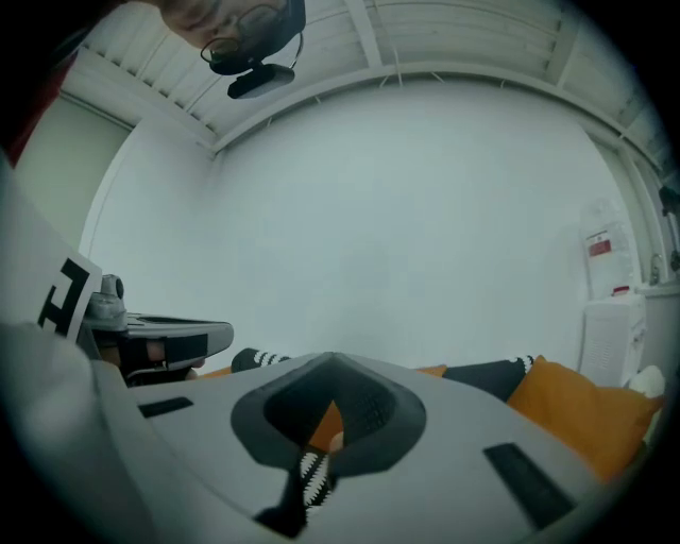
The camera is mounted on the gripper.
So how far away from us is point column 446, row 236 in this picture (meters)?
0.632 m
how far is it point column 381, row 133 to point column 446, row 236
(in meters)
0.782 m
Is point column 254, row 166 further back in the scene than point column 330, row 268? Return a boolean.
true
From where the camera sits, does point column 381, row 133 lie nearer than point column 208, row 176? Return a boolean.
true
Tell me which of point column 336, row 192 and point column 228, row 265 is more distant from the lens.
point column 228, row 265
